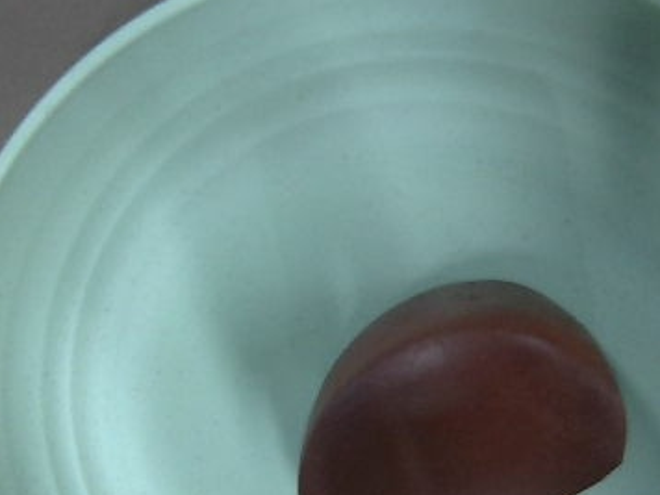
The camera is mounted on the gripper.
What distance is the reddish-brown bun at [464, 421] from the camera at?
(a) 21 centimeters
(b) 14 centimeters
b
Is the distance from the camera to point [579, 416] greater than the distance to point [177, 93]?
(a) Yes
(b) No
b
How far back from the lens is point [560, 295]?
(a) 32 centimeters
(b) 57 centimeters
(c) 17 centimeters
c
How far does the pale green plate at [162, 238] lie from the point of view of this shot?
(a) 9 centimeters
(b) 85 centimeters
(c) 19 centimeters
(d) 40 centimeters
c
